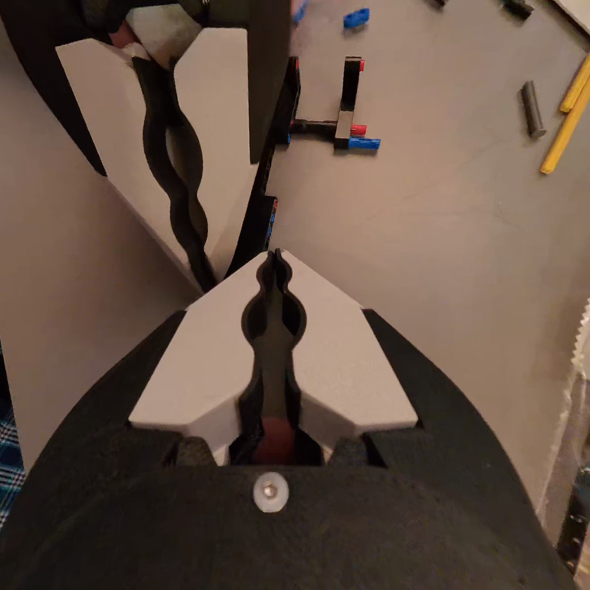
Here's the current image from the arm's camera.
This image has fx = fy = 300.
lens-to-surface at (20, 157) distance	18 cm
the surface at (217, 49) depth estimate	9 cm
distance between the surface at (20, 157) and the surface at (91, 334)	14 cm
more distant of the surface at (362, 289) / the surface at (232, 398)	The surface at (362, 289)
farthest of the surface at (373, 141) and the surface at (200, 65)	The surface at (373, 141)
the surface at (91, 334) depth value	16 cm
